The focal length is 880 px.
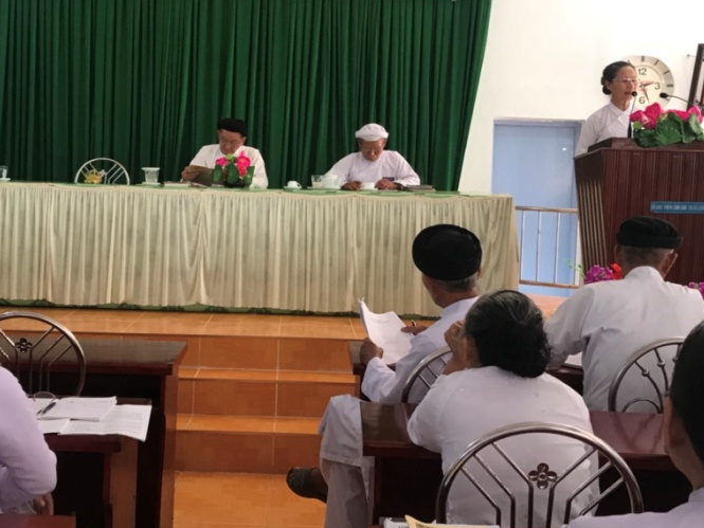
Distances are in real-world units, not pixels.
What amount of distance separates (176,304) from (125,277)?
1.16 ft

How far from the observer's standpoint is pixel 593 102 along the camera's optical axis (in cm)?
746

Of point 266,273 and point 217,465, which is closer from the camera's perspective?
point 217,465

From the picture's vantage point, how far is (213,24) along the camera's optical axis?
7207 mm

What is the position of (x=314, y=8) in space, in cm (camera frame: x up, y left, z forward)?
(213, 31, 723)

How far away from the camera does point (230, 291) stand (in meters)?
5.37

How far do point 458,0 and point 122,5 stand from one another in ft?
9.21

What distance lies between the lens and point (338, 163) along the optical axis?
22.0 ft

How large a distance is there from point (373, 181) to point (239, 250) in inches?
53.0

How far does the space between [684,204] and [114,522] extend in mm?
3139

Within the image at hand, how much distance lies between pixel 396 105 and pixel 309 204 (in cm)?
231

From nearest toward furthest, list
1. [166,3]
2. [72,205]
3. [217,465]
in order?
[217,465], [72,205], [166,3]

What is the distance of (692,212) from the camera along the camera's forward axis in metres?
4.29

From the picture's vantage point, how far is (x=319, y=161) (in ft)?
24.3

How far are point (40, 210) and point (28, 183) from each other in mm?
194

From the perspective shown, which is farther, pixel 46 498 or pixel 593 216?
pixel 593 216

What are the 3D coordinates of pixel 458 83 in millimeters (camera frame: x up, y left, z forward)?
(1513, -889, 7336)

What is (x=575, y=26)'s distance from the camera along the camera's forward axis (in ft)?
24.3

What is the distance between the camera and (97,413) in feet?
7.10

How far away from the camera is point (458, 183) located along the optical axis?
7505 mm

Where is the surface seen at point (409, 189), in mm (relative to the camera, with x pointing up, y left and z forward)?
(485, -368, 5745)

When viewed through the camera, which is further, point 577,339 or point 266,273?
point 266,273

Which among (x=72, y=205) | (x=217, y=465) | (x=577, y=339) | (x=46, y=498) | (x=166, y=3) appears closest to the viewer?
(x=46, y=498)
